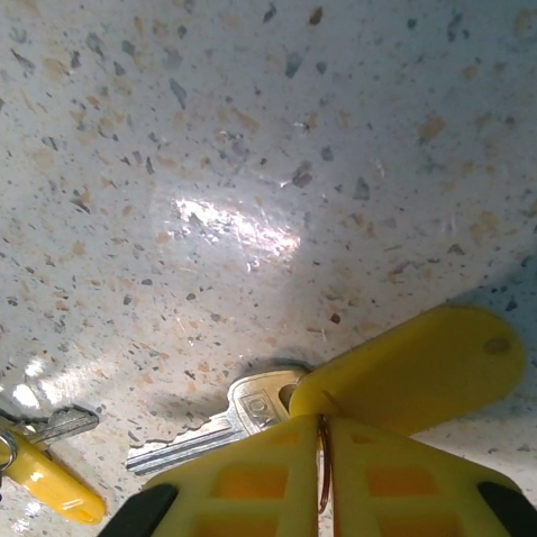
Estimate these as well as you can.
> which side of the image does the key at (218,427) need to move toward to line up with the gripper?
Right
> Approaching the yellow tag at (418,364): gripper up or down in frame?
Up
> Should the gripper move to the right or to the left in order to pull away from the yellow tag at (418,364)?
Left
